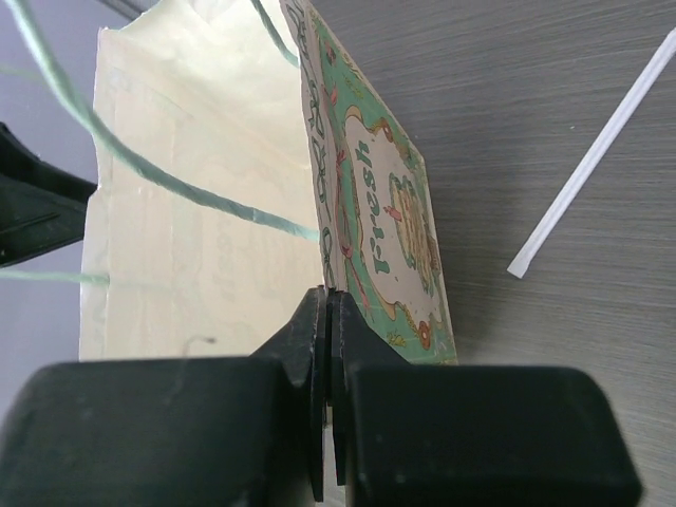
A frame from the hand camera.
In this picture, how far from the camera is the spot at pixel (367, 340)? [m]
0.097 metres
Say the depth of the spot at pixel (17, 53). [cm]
63.5 centimetres
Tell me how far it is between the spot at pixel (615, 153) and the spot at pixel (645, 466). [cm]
24.5 centimetres
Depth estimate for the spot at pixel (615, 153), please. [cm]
34.6 centimetres
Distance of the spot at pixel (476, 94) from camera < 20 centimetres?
no
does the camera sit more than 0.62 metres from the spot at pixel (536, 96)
no
